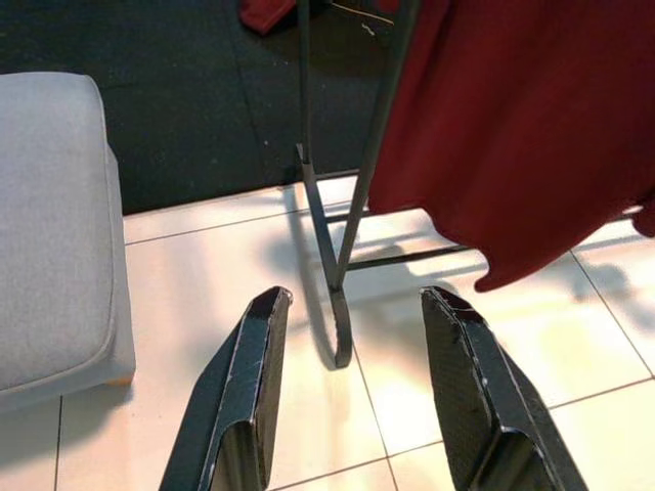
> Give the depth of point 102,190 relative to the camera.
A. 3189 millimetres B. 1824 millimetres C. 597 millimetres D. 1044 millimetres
C
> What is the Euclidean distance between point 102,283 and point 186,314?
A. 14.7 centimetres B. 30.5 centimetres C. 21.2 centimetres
B
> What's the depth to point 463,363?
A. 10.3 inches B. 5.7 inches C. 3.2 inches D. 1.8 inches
C
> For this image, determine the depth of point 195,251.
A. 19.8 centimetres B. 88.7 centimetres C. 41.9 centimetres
B
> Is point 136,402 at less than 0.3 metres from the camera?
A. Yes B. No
B
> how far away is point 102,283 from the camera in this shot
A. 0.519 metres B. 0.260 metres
A
